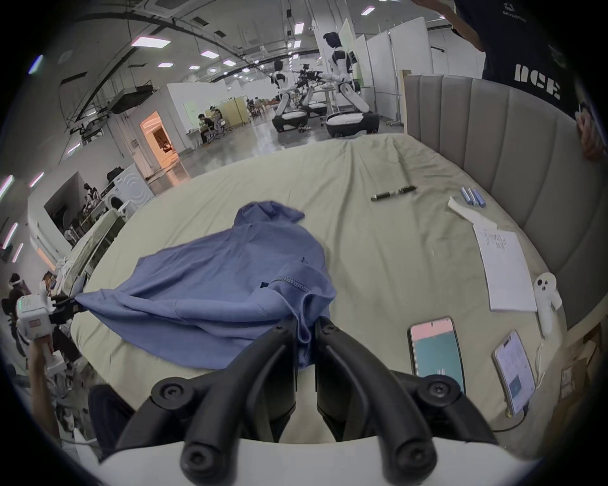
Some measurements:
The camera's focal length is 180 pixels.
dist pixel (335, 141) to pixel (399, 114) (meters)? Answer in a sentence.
My estimate is 2.67 meters.
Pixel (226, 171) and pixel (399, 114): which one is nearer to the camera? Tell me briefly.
Looks like pixel (226, 171).
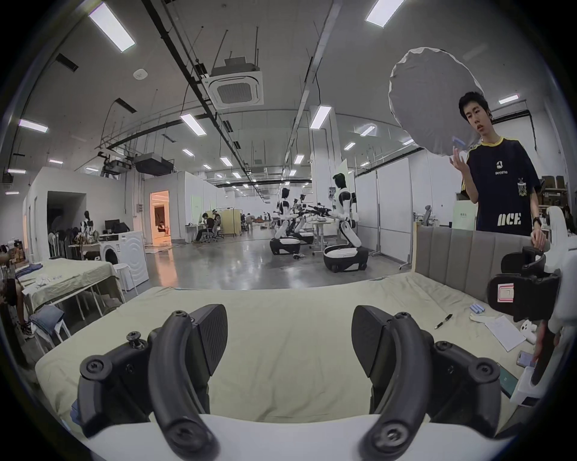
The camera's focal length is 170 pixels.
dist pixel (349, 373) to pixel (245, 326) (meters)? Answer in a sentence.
My estimate is 0.45 meters.
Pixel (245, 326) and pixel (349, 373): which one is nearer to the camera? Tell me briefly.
Looks like pixel (349, 373).
